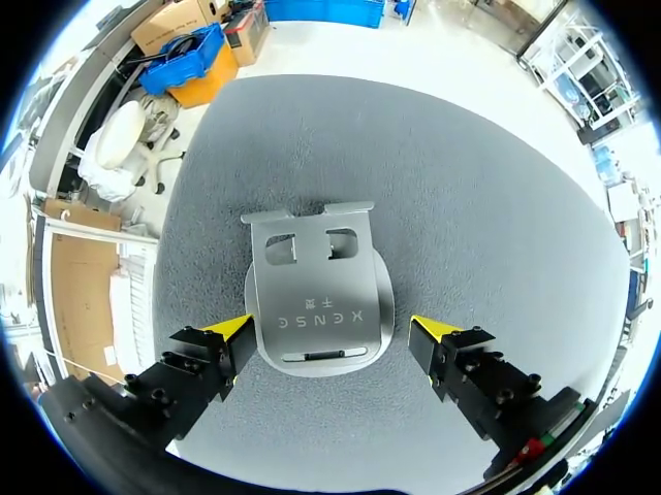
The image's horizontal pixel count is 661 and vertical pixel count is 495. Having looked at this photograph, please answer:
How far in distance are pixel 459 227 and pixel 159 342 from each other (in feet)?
0.727

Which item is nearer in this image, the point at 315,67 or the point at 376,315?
the point at 376,315

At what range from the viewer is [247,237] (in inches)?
4.68

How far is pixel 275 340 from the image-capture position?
0.318 feet

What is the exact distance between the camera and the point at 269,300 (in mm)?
99

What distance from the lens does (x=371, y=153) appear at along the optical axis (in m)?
0.125

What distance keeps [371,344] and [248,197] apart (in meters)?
0.106

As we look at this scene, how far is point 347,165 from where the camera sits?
0.124 metres

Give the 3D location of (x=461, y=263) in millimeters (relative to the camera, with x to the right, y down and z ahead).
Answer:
(81, 13, 121)

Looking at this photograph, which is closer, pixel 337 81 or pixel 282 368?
pixel 282 368

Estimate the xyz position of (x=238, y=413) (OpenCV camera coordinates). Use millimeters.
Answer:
(-65, 119, 106)

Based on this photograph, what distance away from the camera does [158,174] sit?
2.793ft

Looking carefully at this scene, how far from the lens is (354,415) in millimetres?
109

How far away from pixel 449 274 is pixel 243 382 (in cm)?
14.6

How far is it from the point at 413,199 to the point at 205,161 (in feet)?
0.452

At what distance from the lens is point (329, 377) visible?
0.112 meters

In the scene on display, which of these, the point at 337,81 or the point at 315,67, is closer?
the point at 337,81

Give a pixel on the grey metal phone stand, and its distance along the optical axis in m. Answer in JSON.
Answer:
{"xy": [314, 305], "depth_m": 0.099}
